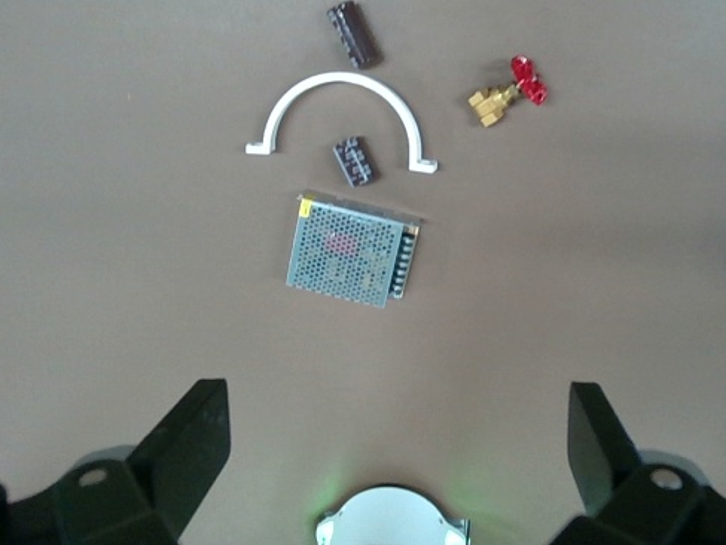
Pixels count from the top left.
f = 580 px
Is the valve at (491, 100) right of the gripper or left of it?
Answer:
right
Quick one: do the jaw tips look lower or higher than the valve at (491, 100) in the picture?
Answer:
lower
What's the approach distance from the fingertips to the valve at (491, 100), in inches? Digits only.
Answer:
16.7
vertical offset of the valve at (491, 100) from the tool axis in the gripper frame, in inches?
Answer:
up: 4.7
